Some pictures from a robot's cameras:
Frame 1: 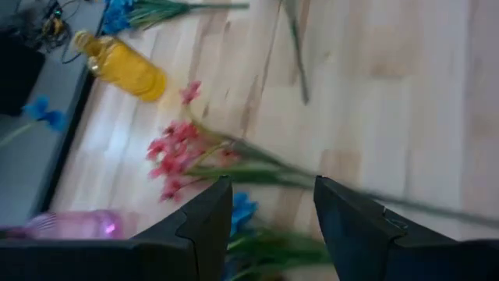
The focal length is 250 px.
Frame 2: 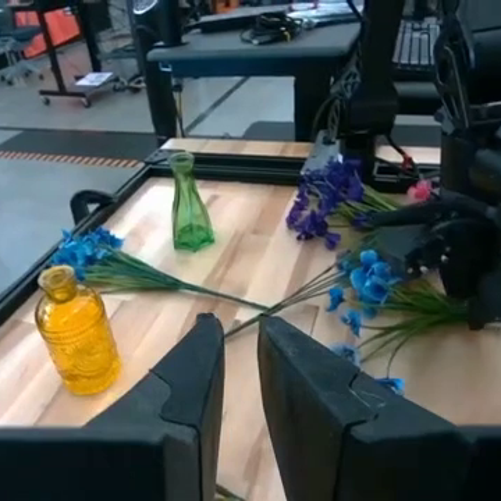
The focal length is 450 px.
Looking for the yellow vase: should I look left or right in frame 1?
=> Left
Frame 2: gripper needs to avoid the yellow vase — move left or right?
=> Right
